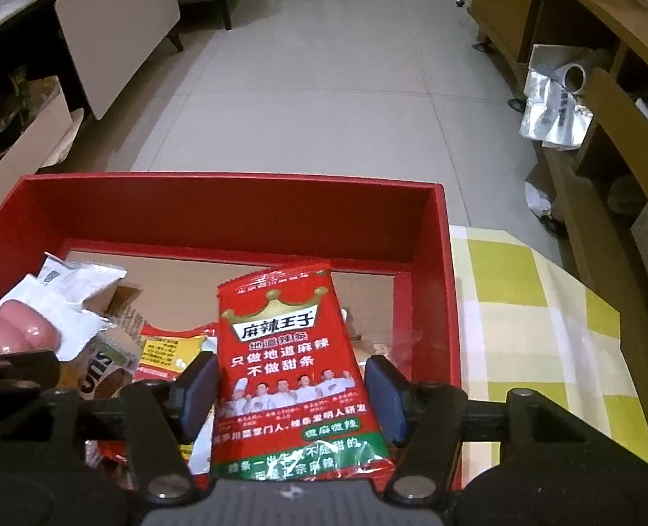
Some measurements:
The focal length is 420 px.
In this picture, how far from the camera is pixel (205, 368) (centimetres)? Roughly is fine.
Pixel (205, 368) appears at a camera distance of 12 centimetres.
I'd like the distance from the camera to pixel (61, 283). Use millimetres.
From where the picture was taken, pixel (61, 283) is about 232 millimetres away.
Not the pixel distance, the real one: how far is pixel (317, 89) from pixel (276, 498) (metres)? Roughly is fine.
The 3D distance between pixel (317, 89) and pixel (276, 498) comes to 1.01 metres.
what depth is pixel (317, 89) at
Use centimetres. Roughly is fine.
Seen from the camera, pixel (317, 89) lies at a depth of 96 centimetres.
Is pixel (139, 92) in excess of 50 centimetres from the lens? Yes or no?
yes
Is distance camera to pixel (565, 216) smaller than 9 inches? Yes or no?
no
